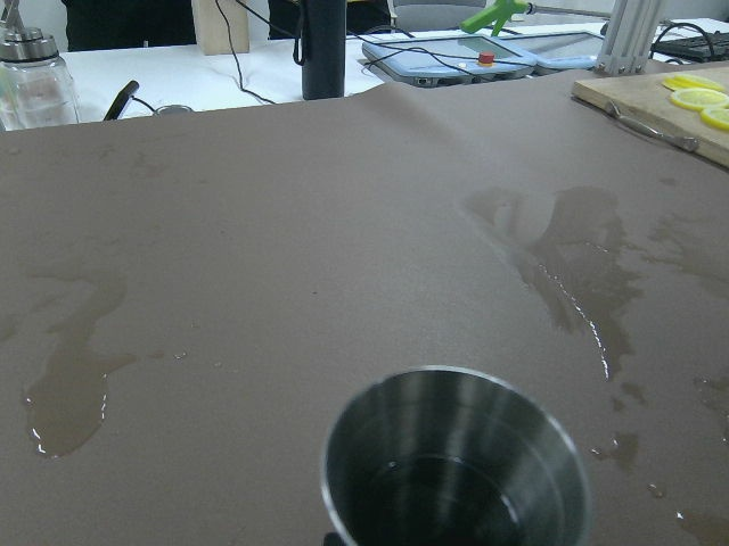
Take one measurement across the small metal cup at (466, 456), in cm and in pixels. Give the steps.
Physical size ≈ 4.6 cm
Edges: (325, 456), (578, 456)
Apparent size = 578 - 325 = 253 px
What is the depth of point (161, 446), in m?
0.229
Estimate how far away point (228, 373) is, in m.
0.264
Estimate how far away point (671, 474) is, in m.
0.230
